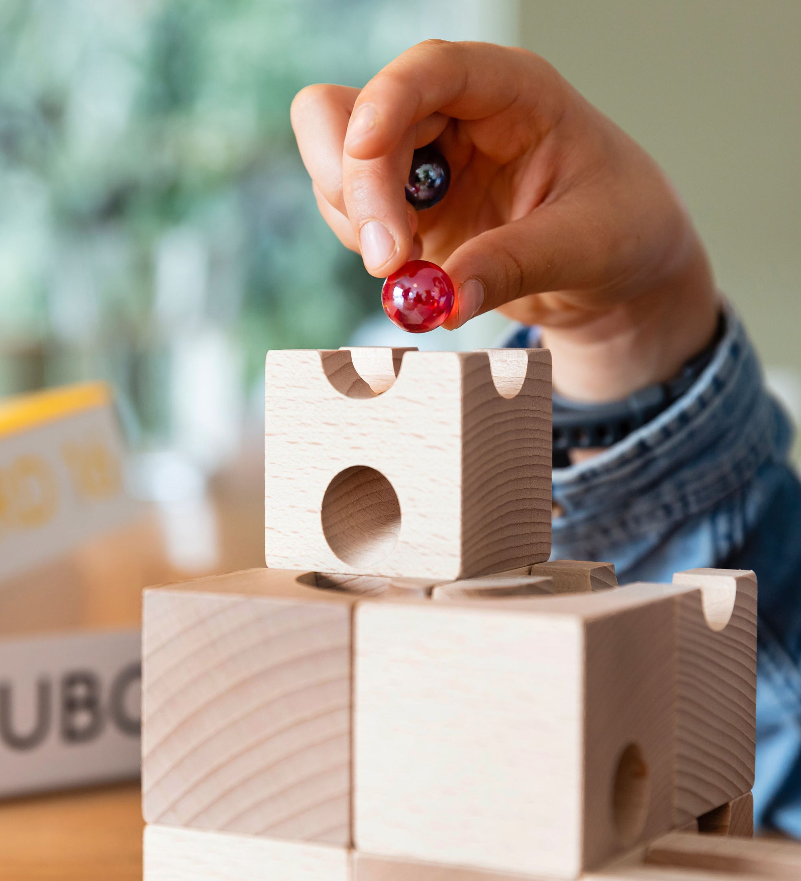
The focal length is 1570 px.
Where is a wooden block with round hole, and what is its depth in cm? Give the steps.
Position in the image: (407, 463)
Edge pixels: (267, 463), (550, 460)
Size in pixels = √((550 - 267)² + (463 - 460)²) = 283 px
Actual size ≈ 6.2 cm
Distance from the camera = focal length × actual size / size in pixels = 1570 × 6.2 / 283 = 34.4 cm
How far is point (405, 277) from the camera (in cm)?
37.4
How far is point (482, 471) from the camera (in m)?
0.339
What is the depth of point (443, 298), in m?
0.373
